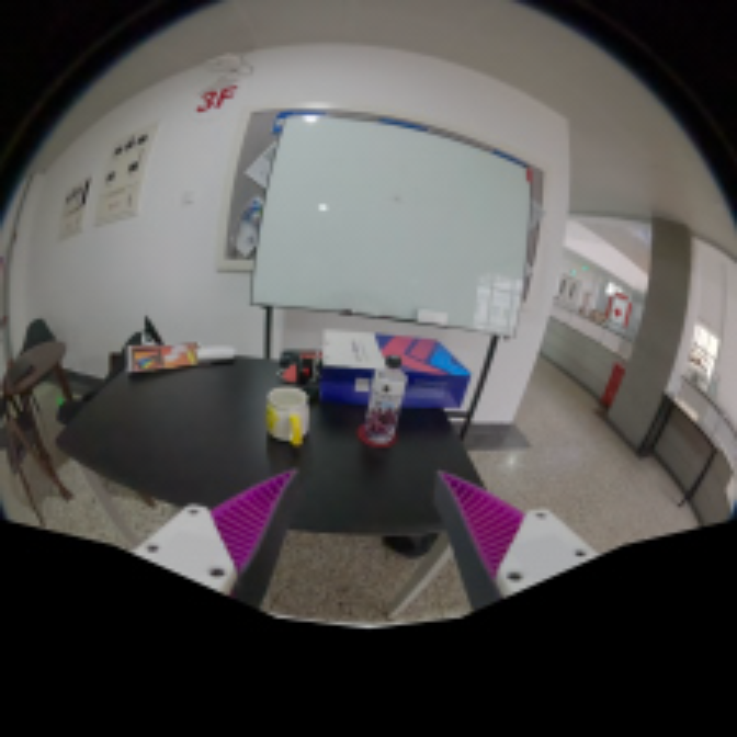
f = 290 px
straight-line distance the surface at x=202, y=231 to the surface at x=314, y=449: 150 cm
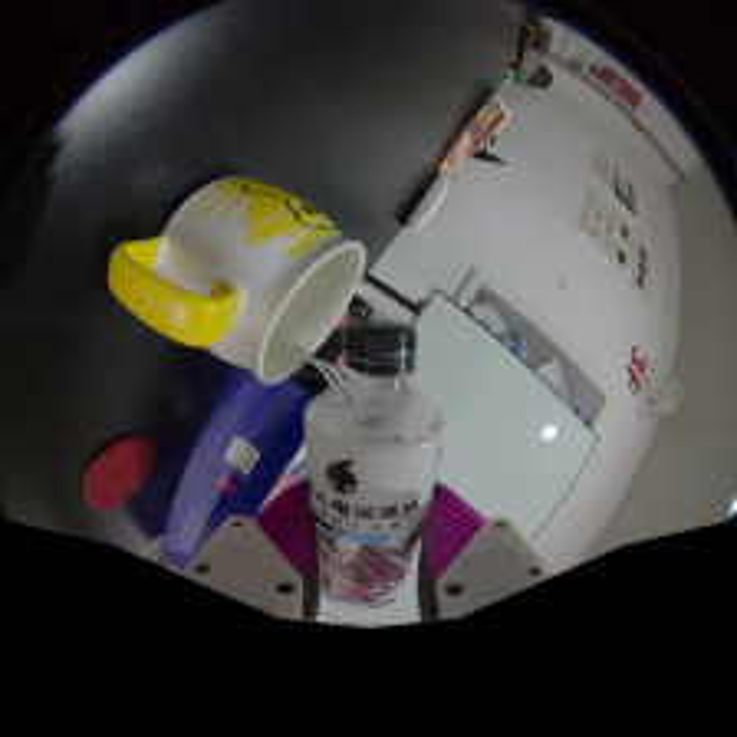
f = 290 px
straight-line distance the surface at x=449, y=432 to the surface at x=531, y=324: 77 cm
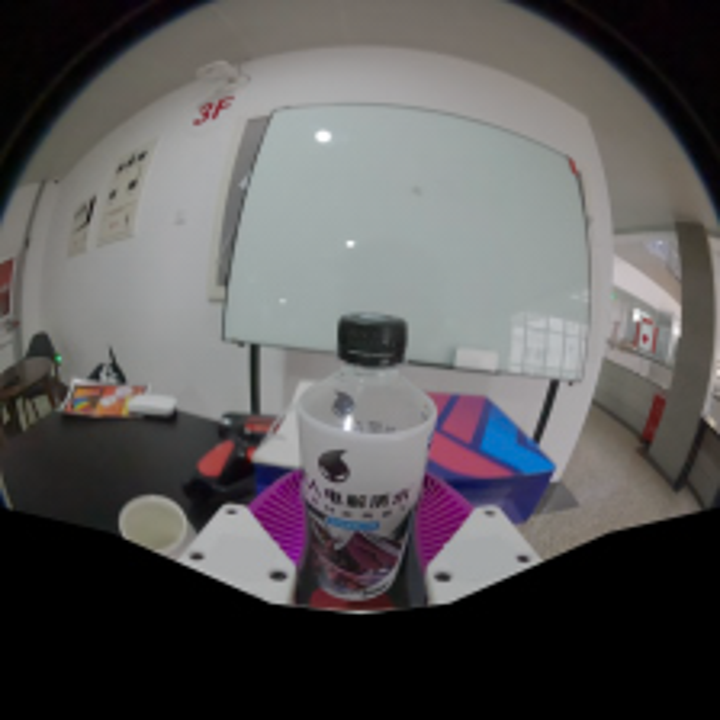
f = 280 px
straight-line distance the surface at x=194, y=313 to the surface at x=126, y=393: 82 cm
